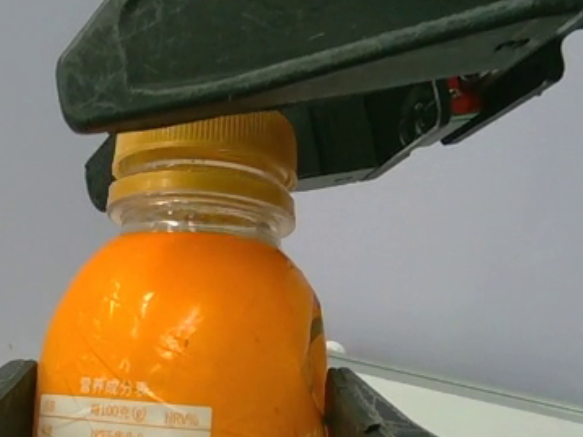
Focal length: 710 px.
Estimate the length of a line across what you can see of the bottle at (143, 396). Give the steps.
True span ≈ 5.2 cm
Opposite edges: (38, 396), (323, 396)
Apparent span = 323 − 38 = 285 px
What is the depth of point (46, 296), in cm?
82.3
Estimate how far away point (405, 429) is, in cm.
10.5
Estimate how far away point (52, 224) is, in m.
0.816
